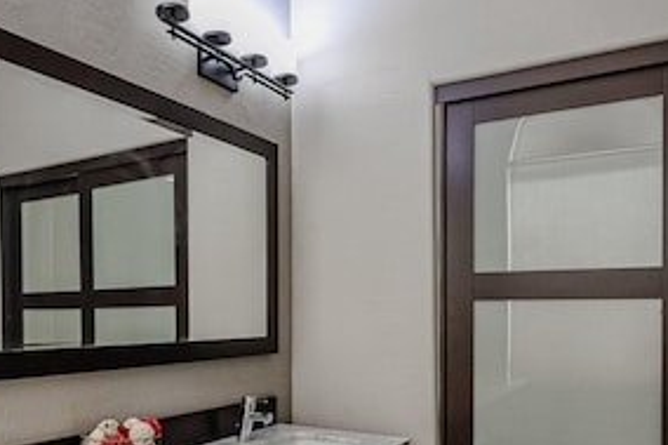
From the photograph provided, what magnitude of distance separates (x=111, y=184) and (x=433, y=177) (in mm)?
1184

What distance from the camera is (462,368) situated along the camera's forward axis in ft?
8.21

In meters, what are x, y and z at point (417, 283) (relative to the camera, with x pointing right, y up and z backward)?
(0.31, -0.25, -2.55)

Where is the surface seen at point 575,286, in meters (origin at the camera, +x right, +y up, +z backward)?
(0.84, -0.23, -2.35)

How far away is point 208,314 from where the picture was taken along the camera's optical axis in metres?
2.37

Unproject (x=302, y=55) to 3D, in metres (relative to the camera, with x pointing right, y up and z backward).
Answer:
(-0.14, 0.69, -2.96)

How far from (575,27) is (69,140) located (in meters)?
1.69

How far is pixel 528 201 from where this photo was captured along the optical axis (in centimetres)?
247

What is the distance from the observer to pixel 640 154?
232cm

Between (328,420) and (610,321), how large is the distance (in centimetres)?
115

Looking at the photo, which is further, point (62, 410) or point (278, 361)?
point (278, 361)

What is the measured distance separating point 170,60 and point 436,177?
3.44 feet

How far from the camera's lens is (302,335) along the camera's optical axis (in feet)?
9.20

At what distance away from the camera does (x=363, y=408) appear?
8.57ft

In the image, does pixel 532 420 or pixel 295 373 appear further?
pixel 295 373

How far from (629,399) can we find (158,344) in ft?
5.19

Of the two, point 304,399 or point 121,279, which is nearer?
point 121,279

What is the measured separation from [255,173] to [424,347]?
96 cm

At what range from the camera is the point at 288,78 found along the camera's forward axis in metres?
2.83

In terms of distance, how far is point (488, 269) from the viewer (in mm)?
2511

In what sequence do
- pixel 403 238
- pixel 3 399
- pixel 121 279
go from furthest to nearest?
pixel 403 238, pixel 121 279, pixel 3 399

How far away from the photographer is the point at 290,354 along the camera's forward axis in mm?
2817

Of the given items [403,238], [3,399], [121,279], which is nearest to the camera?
[3,399]
